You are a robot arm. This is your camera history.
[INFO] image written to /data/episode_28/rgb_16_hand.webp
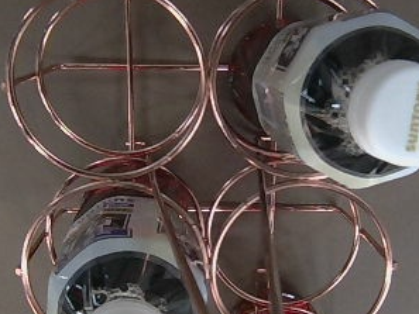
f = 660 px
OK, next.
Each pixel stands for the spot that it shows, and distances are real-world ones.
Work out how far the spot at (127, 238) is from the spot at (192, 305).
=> Estimated: 1.9 inches.
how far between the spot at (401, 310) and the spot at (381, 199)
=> Close to 3.1 inches.
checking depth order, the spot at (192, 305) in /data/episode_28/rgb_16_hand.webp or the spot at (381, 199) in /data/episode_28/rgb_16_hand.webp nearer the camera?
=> The spot at (192, 305) in /data/episode_28/rgb_16_hand.webp is the nearer one.
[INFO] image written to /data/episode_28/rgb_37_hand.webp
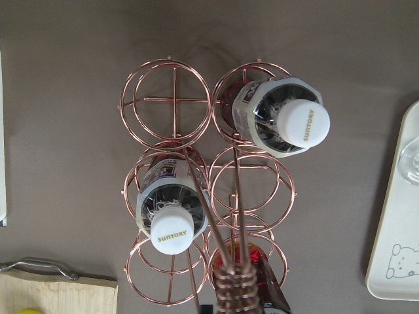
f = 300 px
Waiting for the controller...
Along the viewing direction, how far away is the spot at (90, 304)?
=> Estimated at 18.1 inches.
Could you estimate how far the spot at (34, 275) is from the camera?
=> About 18.0 inches from the camera.
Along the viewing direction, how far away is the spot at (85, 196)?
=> Its depth is about 17.0 inches.
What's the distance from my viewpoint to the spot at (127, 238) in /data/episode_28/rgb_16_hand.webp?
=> That's 10.7 inches.
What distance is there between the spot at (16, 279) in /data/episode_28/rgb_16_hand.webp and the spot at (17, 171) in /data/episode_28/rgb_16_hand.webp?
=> Around 2.9 inches.
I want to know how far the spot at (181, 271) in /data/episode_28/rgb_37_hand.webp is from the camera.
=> Approximately 17.8 inches.
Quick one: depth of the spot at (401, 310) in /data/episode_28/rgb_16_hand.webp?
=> Maybe 16.9 inches.
